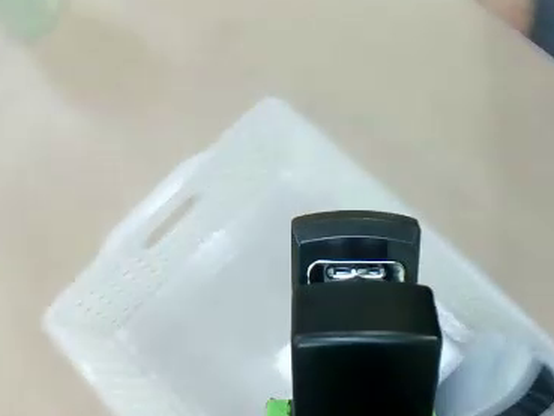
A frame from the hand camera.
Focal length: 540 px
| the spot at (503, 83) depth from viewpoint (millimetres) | 421 |
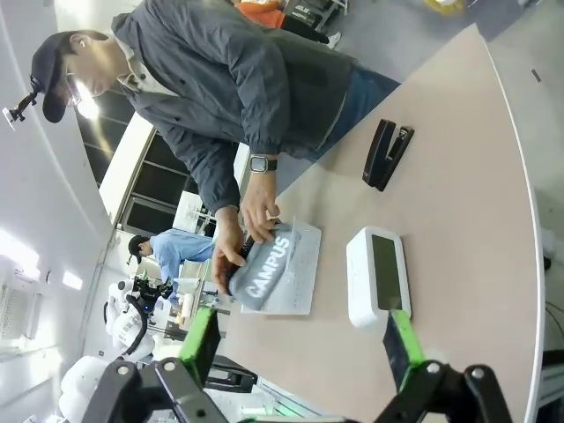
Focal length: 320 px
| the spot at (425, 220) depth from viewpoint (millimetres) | 412 |
